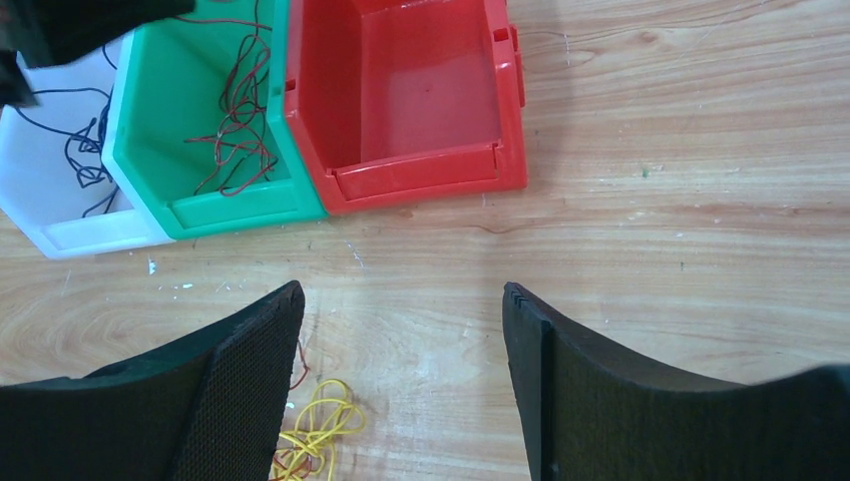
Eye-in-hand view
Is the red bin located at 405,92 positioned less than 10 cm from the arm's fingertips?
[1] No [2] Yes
1
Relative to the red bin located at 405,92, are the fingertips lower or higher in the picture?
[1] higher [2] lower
2
